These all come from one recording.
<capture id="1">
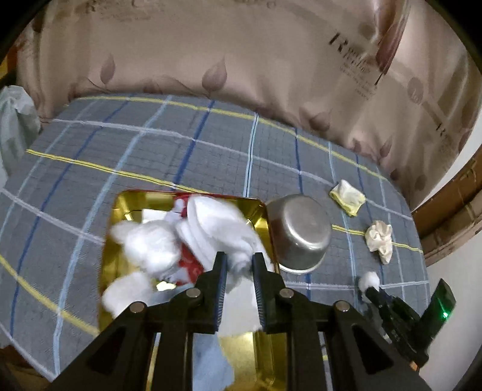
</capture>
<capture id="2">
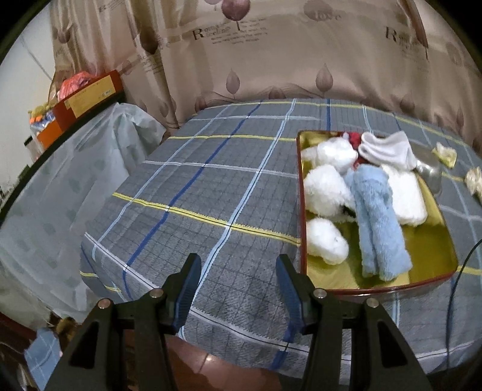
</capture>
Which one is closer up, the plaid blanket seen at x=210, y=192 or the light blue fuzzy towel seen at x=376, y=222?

light blue fuzzy towel

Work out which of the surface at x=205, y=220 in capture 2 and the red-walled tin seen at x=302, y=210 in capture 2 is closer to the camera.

red-walled tin seen at x=302, y=210 in capture 2

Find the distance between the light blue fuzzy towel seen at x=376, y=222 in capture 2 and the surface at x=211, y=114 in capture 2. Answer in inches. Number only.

20.7

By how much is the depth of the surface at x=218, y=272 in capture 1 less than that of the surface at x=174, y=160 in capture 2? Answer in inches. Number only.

10.6

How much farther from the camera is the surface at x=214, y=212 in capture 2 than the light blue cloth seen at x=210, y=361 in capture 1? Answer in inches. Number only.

4.9

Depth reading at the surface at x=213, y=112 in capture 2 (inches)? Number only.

20.8

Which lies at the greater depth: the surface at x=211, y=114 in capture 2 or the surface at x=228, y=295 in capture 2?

surface at x=211, y=114 in capture 2

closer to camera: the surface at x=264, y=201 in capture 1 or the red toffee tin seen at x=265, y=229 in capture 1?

red toffee tin seen at x=265, y=229 in capture 1

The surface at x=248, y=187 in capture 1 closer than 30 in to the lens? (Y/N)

Y

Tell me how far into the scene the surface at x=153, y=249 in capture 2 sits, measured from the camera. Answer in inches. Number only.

8.6

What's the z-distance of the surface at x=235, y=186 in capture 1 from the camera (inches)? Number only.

11.2

